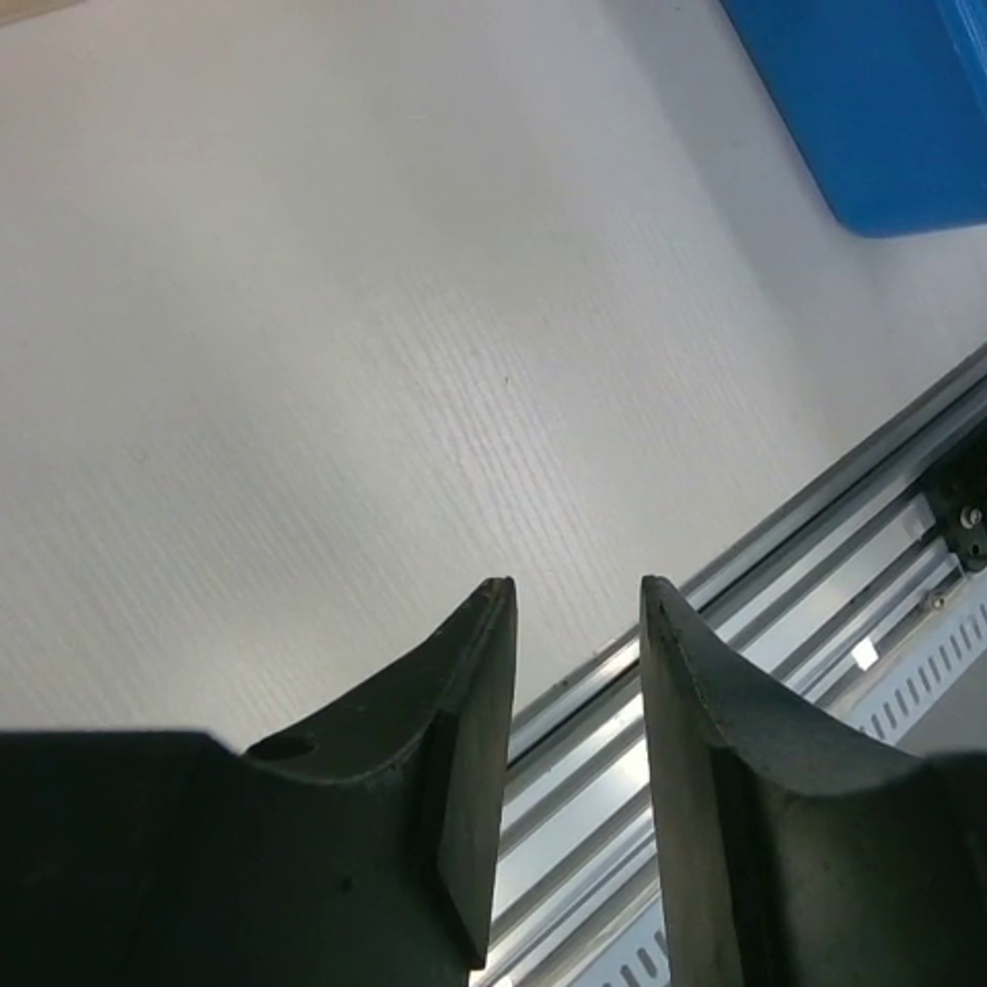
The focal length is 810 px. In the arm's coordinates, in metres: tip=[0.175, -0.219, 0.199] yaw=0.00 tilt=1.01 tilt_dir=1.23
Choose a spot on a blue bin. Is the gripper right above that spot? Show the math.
Blue bin: pixel (936, 114)
Going straight down, the gripper lands at: (354, 564)
Gap right in the picture ≈ 0.220 m
Gap up in the picture ≈ 0.190 m
Picture right, in the arm's axes = (cos(yaw), sin(yaw)) = (cos(0.00), sin(0.00)) = (1.000, 0.000)
Picture up, in the arm's axes = (-sin(yaw), cos(yaw)) = (0.000, 1.000)
Move = gap right · picture right + gap up · picture up = 0.220 · (1.000, 0.000) + 0.190 · (0.000, 1.000) = (0.220, 0.190) m
New position = tip + move = (0.175, -0.219) + (0.220, 0.190) = (0.395, -0.029) m
Length of the move = √(0.220² + 0.190²) = 0.291 m
Lined up (within 0.02 m)? 0.291 ≥ 0.02, so no
